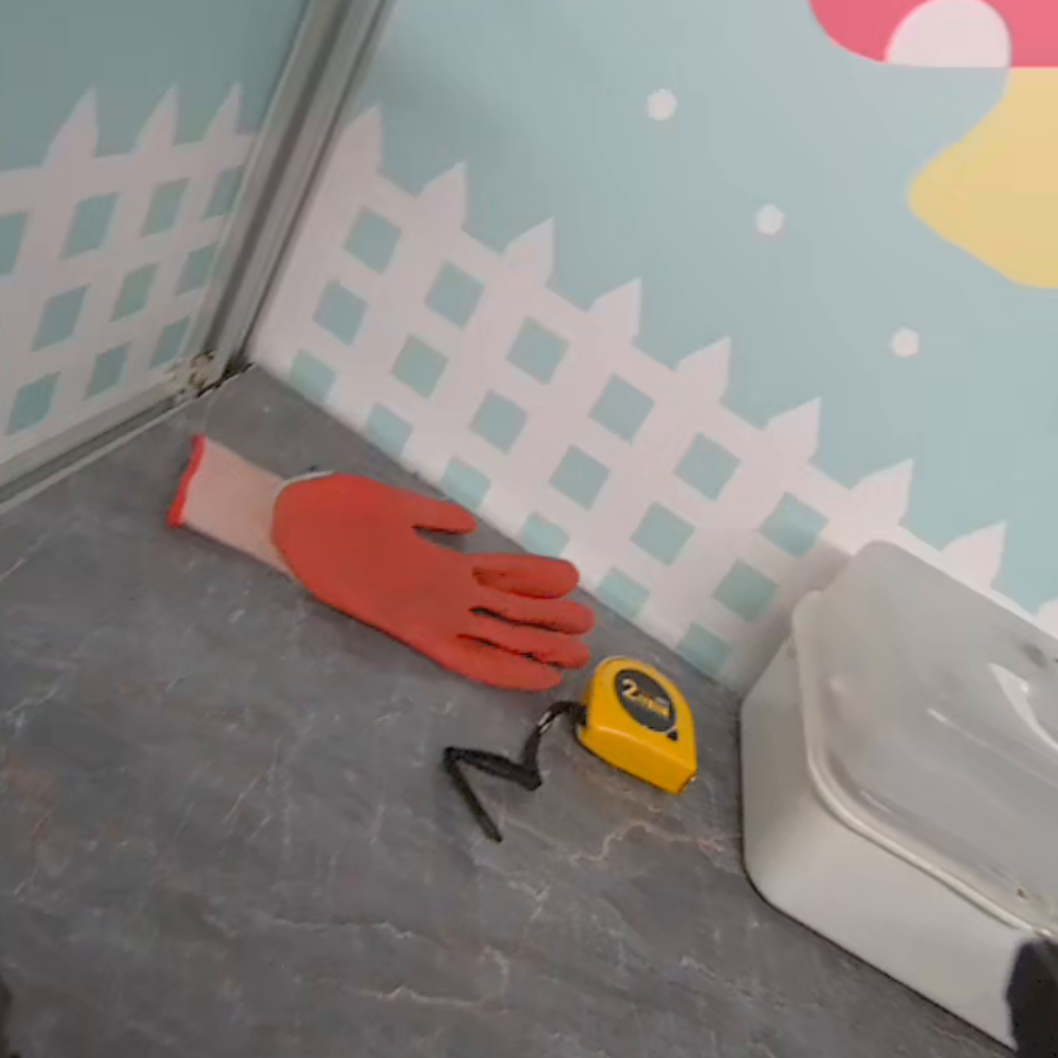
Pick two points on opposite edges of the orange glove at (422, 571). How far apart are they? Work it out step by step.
Physical size ≈ 22.3 cm
Endpoints: (192, 453), (587, 656)
Size in pixels = √((587 − 192)² + (656 − 453)²) = 444 px
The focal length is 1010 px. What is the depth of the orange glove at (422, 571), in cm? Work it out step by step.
Distance from the camera = focal length × physical size ÷ size in pixels = 1010 × 22.3 ÷ 444 = 50.7 cm
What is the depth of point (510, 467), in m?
0.642
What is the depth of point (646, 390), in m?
0.603
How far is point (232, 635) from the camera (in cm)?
43.8
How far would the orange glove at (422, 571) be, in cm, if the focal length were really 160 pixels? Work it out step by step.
Distance from the camera = focal length × physical size ÷ size in pixels = 160 × 22.3 ÷ 444 = 8.0 cm
